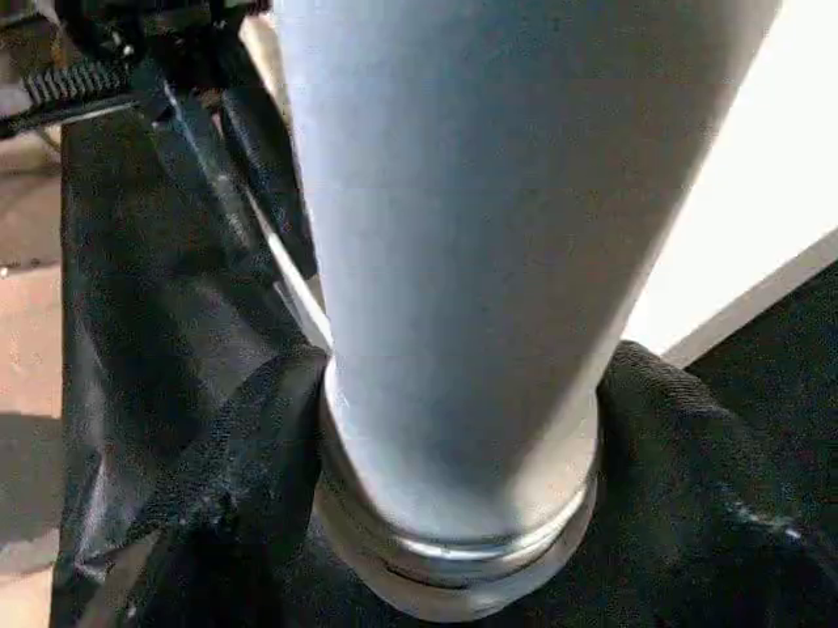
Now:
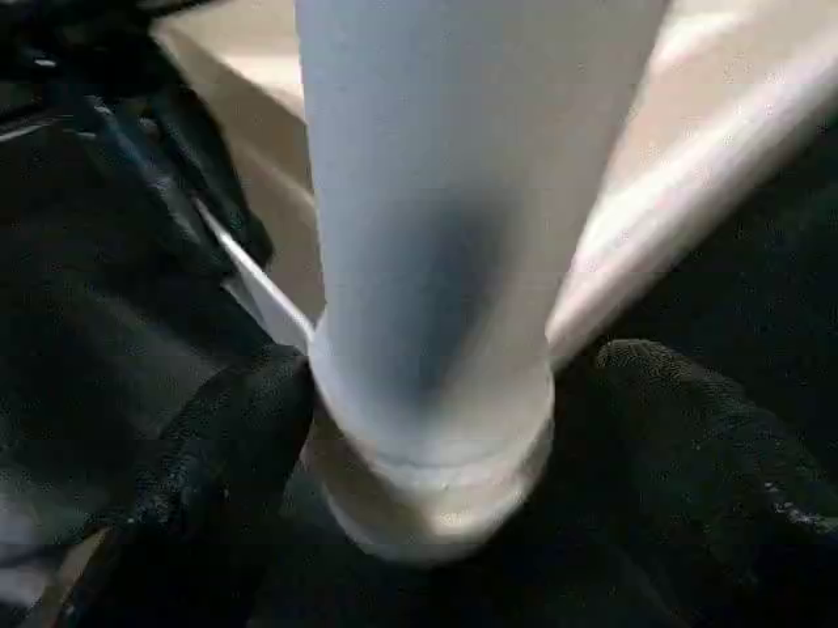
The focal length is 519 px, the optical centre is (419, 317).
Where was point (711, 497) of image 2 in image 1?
on the gripper
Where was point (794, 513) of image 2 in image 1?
on the gripper
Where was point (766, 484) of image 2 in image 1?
on the gripper
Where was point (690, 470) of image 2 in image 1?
on the gripper
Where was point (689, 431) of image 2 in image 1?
on the gripper
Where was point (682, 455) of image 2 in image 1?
on the gripper
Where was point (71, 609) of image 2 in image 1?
on the gripper
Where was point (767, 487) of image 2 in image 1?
on the gripper
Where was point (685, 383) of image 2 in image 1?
on the gripper
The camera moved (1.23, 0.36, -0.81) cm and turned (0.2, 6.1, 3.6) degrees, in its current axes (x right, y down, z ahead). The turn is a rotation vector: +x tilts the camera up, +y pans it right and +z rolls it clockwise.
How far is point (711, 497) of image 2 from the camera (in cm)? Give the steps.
In image 1: it moves with the camera, so can't triangulate
Depth ≈ 6.7 cm
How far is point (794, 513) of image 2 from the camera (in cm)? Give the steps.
In image 1: it moves with the camera, so can't triangulate
Depth ≈ 5.7 cm
